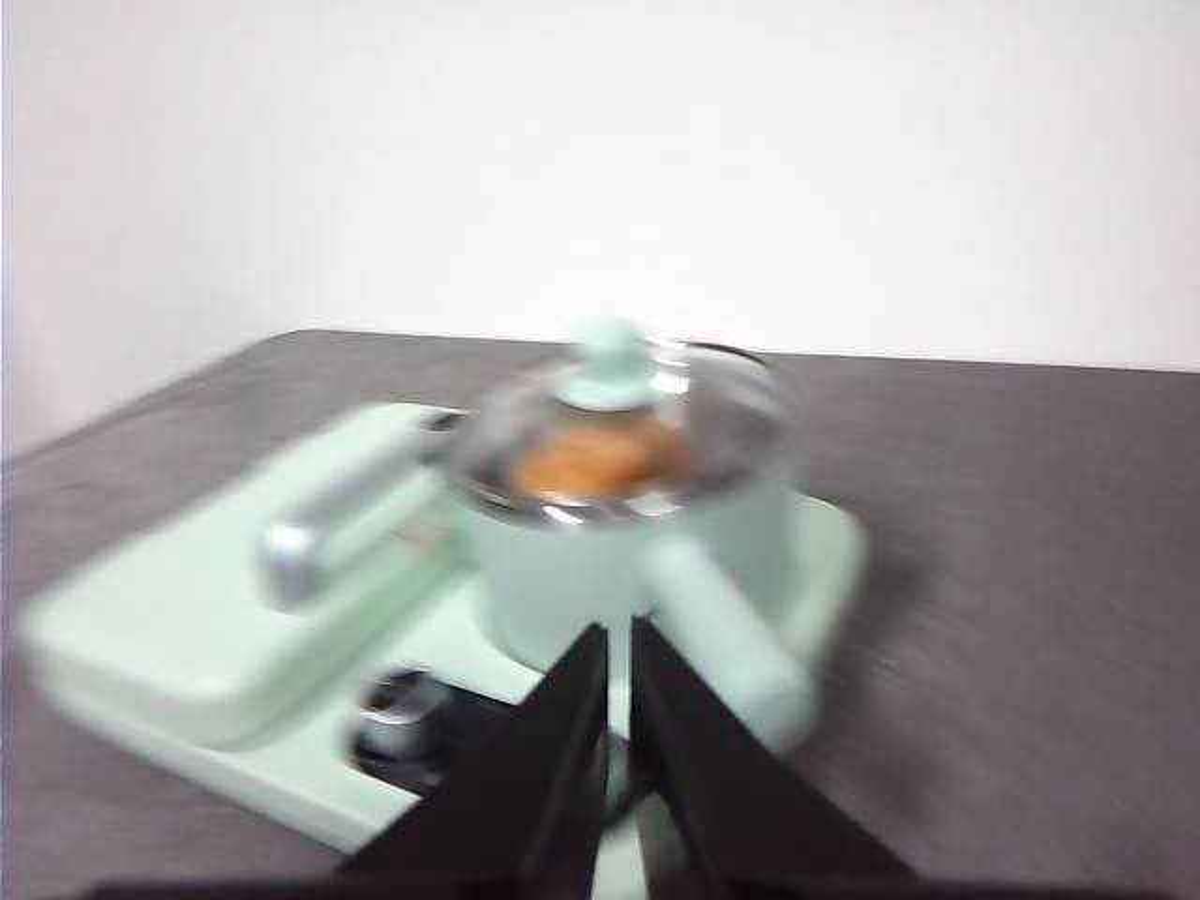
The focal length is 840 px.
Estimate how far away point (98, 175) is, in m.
1.154
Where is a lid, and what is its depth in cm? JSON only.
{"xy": [634, 426], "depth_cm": 37.3}
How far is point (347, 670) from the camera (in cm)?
38.4
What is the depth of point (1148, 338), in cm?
64.4
